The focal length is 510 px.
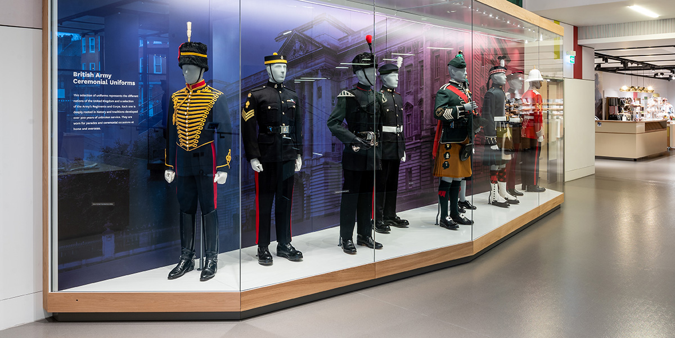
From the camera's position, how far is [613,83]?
2152 centimetres

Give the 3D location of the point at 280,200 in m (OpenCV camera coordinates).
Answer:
(-0.40, 0.22, 3.57)

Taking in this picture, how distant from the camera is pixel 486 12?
488 centimetres

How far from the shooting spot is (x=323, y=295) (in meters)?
3.55

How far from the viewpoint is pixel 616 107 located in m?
19.7

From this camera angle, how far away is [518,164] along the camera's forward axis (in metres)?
5.98

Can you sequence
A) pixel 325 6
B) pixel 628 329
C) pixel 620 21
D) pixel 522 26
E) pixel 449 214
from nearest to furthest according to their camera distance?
1. pixel 628 329
2. pixel 325 6
3. pixel 449 214
4. pixel 522 26
5. pixel 620 21

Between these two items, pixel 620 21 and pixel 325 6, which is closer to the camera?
pixel 325 6

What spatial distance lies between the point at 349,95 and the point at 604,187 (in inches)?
266

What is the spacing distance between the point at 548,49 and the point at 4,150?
6140 millimetres

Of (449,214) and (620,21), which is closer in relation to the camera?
(449,214)

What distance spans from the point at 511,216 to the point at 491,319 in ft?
8.29

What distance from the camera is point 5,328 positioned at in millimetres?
3111

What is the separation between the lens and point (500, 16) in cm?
519

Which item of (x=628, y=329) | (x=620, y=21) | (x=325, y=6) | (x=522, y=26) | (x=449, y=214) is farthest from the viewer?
(x=620, y=21)

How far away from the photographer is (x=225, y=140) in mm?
3283

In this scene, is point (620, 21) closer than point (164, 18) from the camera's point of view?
No

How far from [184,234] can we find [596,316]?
275 cm

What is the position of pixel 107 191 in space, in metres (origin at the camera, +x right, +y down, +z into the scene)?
(-1.52, 0.15, 3.35)

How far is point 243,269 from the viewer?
10.8 feet

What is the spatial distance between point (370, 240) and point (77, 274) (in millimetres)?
2032

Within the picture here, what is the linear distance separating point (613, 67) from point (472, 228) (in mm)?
19218

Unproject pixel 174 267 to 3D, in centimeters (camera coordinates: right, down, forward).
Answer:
(-112, 68, 349)
